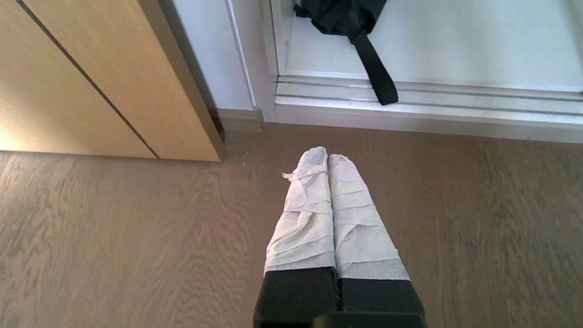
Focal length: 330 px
point 580,62 camera range = 32.6in
farther from camera (point 504,8 vs point 466,243) = Point 504,8
point 67,203 depth (from camera) = 30.7in
lens-to-point 181,137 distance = 27.6in
point 218,321 or point 274,62 nearer camera = Point 218,321
